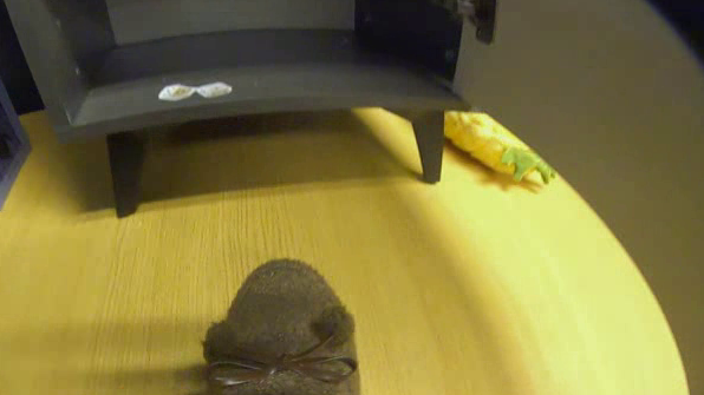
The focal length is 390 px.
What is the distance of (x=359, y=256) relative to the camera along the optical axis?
1.061 feet

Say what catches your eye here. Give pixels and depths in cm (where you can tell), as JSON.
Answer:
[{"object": "thin leather-like bow", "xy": [285, 361]}, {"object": "pale wood-grain tabletop", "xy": [11, 337], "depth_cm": 19.5}]

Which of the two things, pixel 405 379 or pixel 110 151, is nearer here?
pixel 405 379

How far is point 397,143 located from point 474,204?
0.432 feet

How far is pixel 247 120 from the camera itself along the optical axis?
48.8cm

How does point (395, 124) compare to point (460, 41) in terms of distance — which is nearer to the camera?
point (460, 41)

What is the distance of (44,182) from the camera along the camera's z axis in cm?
35.6

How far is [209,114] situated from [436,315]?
0.243m

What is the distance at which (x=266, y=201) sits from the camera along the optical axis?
0.363m

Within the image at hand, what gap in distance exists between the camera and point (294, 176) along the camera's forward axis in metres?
0.400

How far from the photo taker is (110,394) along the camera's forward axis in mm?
186

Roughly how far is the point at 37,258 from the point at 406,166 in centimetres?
40.3

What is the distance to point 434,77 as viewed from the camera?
38.6 centimetres

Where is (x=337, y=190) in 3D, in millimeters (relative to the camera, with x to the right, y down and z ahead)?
(-14, -8, 391)

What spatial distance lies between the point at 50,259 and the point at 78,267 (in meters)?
0.037

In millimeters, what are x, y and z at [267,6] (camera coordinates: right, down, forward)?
(-85, -316, 483)

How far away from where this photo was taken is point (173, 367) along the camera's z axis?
214mm

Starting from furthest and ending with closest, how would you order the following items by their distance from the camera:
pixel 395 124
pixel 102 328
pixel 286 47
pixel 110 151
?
pixel 395 124
pixel 286 47
pixel 110 151
pixel 102 328
